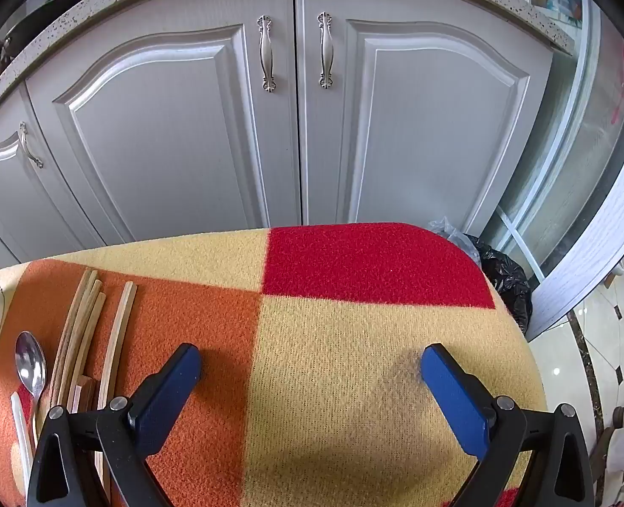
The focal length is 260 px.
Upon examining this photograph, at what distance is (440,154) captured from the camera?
0.388 meters

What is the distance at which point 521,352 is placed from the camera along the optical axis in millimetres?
101

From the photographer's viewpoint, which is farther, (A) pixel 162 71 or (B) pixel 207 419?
(A) pixel 162 71

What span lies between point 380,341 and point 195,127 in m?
0.359

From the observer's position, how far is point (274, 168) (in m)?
0.391

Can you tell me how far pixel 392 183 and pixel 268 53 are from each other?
11.57 inches

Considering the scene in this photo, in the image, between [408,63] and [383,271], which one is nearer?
[383,271]

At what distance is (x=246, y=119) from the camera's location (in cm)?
32.1

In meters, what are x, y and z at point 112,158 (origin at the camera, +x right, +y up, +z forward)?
(-0.321, 0.162, 0.314)

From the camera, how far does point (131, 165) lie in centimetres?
33.4

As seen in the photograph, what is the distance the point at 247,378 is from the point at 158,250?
0.102 metres

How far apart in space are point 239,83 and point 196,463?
1.218ft

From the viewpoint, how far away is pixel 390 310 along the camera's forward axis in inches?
4.74

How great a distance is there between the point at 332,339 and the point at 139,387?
0.082m

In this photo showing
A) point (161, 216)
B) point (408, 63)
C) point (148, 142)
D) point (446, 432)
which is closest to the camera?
point (446, 432)

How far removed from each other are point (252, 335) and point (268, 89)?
307 millimetres

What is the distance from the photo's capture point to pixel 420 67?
0.271 meters

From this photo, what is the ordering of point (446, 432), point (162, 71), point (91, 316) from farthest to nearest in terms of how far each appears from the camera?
point (162, 71)
point (91, 316)
point (446, 432)

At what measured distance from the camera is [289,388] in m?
0.097

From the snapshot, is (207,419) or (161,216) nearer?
(207,419)

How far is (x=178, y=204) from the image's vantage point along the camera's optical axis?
1.360ft

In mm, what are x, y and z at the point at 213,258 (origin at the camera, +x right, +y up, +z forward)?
(-56, -2, 141)

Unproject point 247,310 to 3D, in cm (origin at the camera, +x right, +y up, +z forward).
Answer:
(-3.1, -2.7, 12.0)
